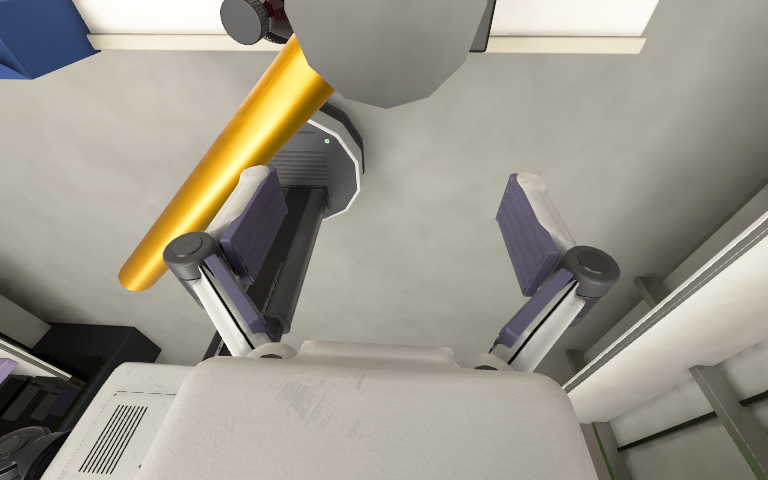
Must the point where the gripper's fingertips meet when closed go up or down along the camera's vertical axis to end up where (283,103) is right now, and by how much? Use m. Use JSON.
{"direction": "up", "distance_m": 0.059}

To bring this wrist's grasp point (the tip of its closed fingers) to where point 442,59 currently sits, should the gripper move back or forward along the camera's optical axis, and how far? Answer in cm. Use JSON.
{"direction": "back", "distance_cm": 4.9}

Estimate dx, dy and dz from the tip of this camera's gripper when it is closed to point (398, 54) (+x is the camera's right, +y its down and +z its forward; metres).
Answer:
(0.001, -0.031, -0.049)

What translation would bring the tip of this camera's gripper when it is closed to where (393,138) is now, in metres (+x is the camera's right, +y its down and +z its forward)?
(0.043, -0.476, 1.359)

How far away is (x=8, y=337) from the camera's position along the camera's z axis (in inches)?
108.46

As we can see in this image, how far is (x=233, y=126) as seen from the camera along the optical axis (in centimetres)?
20.0

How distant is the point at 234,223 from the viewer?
103 mm

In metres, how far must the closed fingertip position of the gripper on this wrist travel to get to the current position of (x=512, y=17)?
0.54

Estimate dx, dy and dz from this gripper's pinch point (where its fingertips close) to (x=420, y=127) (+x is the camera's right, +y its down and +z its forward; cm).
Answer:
(17.0, -51.2, 131.1)

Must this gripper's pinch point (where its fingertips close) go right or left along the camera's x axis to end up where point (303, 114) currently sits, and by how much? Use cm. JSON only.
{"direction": "left", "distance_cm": 5.3}

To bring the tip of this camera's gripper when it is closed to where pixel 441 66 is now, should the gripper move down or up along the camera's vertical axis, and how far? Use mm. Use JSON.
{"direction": "up", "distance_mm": 29}

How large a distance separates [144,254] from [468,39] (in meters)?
0.34

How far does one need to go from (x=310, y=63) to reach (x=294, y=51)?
0.312ft

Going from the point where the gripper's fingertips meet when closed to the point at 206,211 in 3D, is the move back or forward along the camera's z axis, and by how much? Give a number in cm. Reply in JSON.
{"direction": "forward", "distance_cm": 11.4}

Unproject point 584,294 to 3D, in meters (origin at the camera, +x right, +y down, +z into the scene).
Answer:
(0.059, 0.016, 0.089)

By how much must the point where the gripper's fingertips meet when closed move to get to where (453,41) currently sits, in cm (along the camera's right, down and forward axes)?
(1.6, -3.3, -5.2)

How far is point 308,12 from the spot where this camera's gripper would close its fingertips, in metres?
0.07

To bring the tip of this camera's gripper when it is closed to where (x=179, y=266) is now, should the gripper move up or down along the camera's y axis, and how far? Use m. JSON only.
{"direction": "down", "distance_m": 0.029}

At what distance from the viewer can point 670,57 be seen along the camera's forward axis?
118.7 cm

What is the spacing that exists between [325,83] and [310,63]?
0.09 meters
